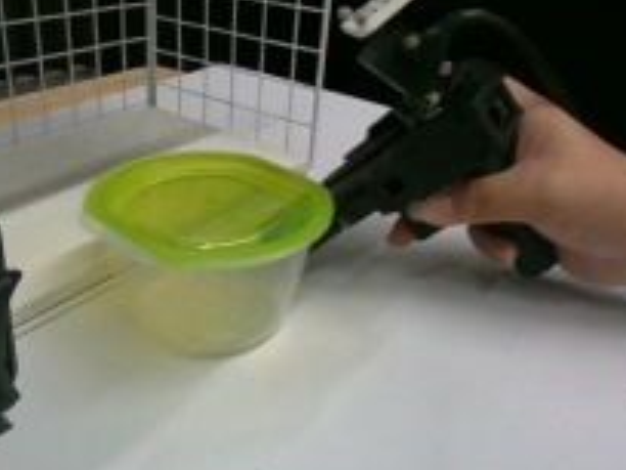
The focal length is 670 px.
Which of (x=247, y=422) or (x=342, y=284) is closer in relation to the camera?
(x=247, y=422)

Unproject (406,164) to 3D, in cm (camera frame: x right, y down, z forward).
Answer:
(4.3, -3.3, 31.3)

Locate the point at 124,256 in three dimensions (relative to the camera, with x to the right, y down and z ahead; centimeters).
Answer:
(-7.9, 0.9, 27.2)

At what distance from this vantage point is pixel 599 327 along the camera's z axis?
35.1 centimetres

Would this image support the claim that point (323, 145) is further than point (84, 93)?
No

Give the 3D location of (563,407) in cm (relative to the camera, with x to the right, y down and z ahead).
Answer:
(10.6, 7.3, 29.2)

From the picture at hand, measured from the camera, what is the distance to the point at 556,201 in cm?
31.7

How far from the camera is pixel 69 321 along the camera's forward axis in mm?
303

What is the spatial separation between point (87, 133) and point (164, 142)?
5.6cm

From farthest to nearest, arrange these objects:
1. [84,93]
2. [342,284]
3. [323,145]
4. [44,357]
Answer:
[84,93], [323,145], [342,284], [44,357]

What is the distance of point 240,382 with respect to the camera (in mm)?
281

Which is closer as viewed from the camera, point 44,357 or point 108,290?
point 44,357

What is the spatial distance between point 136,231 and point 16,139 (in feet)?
0.720

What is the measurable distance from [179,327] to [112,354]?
1.33 inches

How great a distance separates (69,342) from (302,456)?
0.385 feet

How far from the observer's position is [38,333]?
292mm

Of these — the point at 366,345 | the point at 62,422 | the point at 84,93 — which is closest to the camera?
the point at 62,422

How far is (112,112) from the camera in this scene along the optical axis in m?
0.558

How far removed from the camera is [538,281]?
0.384 m

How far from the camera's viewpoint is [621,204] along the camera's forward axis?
1.032 feet

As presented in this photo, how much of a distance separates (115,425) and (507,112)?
22.1cm

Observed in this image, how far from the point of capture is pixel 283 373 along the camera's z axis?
289mm

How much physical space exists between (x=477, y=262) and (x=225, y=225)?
156 mm
